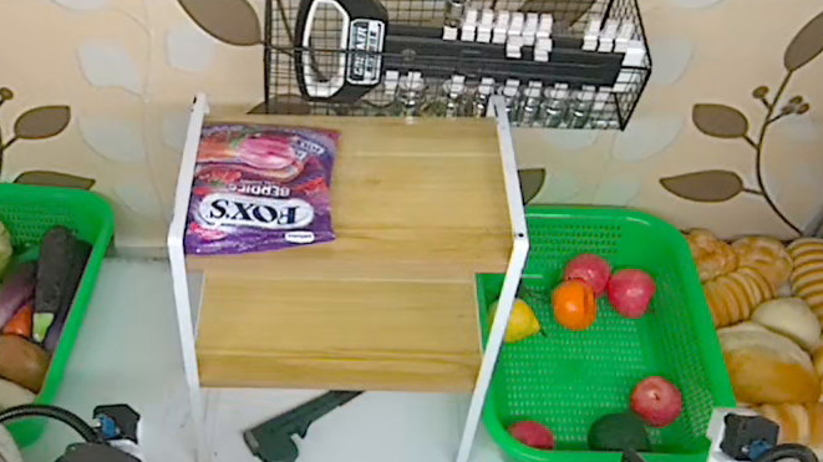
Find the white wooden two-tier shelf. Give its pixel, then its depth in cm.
(304, 253), 76.4 cm
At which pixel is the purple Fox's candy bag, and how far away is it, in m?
(242, 196), 0.780 m
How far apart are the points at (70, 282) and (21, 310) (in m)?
0.067
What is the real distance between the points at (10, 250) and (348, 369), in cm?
50.7
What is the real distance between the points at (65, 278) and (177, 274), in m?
0.396
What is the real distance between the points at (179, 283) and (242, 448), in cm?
30.8
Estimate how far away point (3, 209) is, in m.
1.183
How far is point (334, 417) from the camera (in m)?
1.066
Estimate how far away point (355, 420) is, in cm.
106.7
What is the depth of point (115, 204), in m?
1.201
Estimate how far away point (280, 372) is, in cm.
90.3
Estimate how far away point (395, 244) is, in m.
0.782
